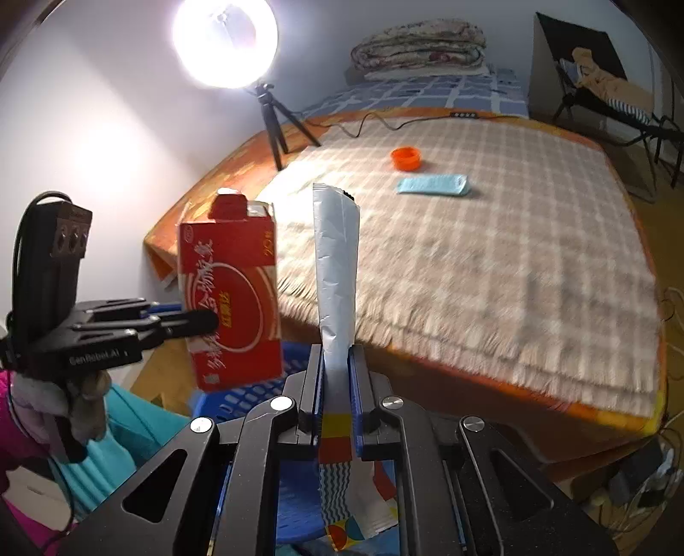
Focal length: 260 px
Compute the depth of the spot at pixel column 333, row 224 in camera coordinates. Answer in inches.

4.2 inches.

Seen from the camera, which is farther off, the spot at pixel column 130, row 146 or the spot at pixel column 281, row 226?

The spot at pixel column 130, row 146.

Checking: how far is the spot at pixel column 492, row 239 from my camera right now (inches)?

9.8 inches.

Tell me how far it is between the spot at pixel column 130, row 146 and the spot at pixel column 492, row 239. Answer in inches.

38.8 inches.

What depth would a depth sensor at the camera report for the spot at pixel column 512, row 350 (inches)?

7.1 inches.

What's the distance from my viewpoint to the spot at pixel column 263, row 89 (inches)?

17.0 inches.

